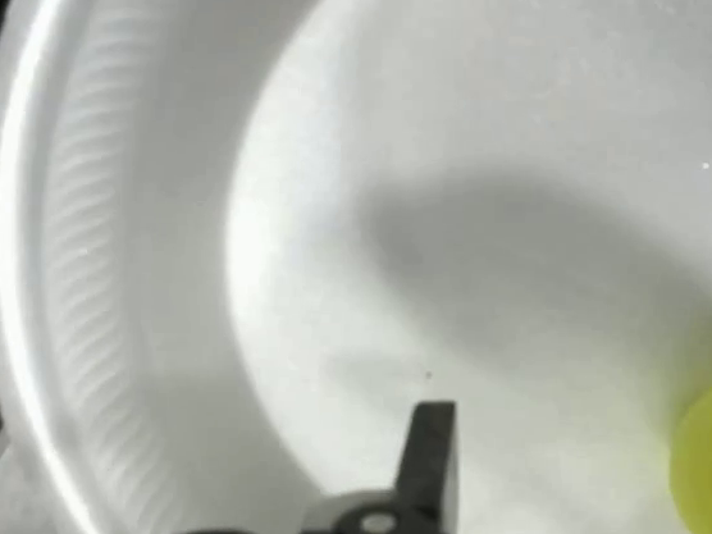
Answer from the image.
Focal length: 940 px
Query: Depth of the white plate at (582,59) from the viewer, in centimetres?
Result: About 17.4 centimetres
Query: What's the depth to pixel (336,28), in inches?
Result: About 7.0 inches
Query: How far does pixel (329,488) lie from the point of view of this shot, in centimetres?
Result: About 20.5 centimetres
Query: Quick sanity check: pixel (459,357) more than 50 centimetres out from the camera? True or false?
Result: False
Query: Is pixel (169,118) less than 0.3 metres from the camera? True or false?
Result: True
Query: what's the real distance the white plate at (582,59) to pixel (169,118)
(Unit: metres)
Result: About 0.075 metres
